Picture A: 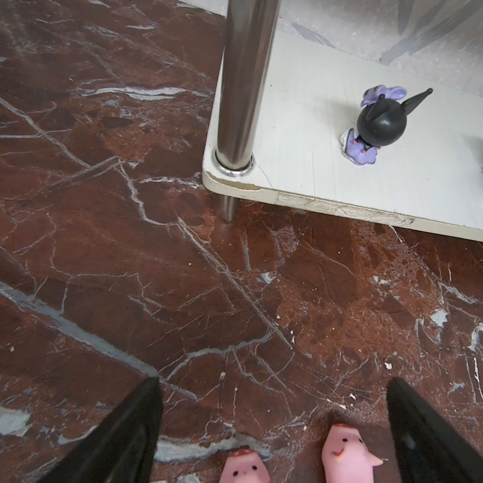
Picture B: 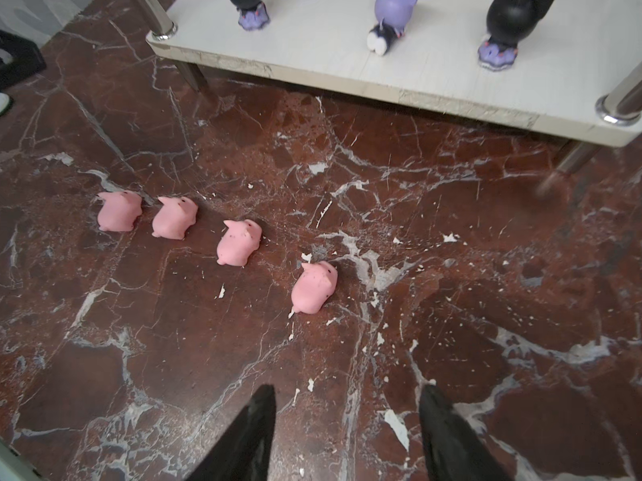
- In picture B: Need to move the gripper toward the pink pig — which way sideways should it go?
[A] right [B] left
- B
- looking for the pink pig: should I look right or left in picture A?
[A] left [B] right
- B
